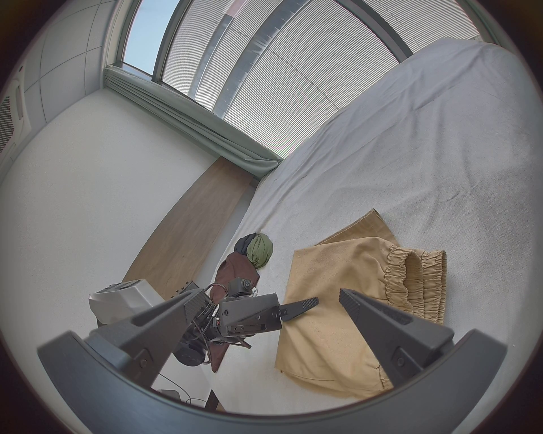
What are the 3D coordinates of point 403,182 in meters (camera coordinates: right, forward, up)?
(0.245, 0.209, 0.065)

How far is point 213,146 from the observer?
119.1cm

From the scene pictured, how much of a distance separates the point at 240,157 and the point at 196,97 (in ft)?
2.45

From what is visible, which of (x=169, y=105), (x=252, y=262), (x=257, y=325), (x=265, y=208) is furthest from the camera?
(x=169, y=105)

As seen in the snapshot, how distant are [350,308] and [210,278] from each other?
3.236 feet

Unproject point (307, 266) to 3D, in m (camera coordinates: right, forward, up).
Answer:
(0.071, 0.274, -0.096)

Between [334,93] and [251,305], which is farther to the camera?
[334,93]

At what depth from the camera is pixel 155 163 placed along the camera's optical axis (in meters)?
0.97

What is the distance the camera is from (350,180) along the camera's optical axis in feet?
1.14

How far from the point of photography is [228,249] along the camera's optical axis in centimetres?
87.0

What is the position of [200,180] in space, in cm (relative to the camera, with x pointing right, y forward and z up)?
(-58.2, 112.5, 30.6)

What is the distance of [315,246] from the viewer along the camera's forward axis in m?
0.28

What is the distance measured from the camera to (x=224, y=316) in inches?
5.55

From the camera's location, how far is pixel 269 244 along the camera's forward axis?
0.50m

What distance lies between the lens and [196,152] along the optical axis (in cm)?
122.9

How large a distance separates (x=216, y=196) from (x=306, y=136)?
88.9 centimetres

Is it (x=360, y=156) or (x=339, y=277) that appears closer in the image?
(x=339, y=277)

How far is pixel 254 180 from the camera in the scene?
4.723ft

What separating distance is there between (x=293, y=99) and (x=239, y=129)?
1.677 ft

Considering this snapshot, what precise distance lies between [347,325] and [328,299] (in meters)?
0.05

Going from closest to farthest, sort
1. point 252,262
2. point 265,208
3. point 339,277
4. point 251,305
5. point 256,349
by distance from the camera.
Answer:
point 251,305 → point 339,277 → point 256,349 → point 252,262 → point 265,208

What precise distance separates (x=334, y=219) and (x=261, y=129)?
112.1 cm

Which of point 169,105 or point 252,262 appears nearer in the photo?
point 252,262
